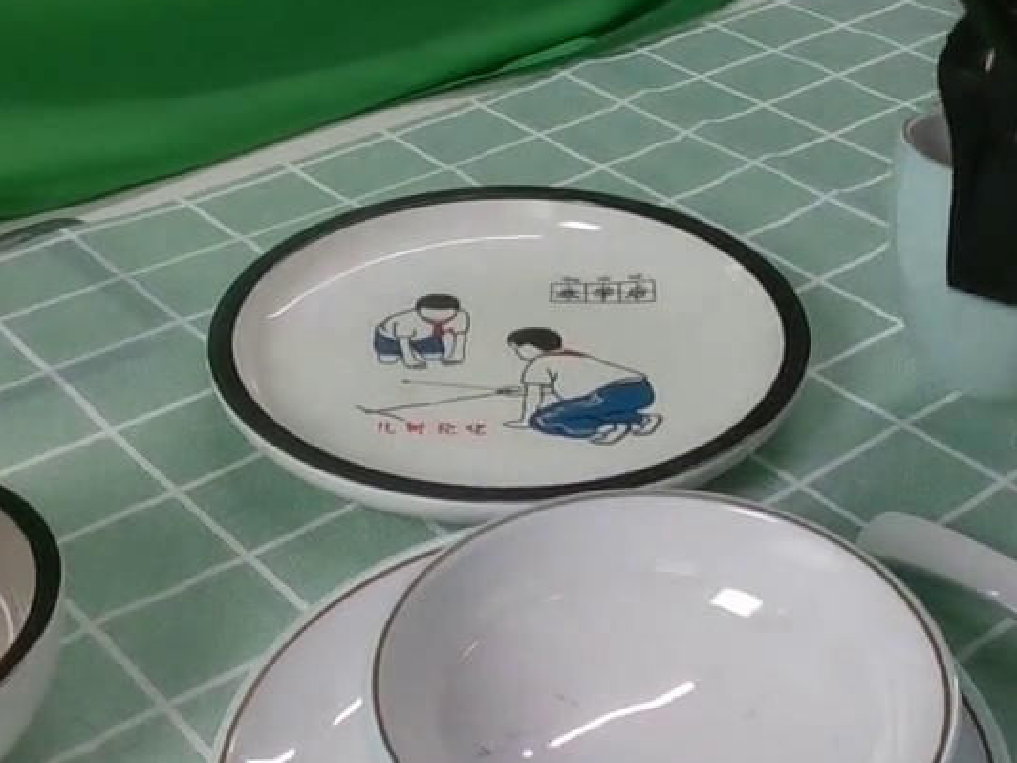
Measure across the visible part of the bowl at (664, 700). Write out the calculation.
Physical size ≈ 12.5 cm
Opposite edges: (369, 679), (946, 762)
Apparent size = √((946 - 369)² + (762 - 679)²) = 583 px
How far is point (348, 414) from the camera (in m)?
0.537
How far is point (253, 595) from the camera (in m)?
0.474
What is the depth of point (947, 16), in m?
0.855
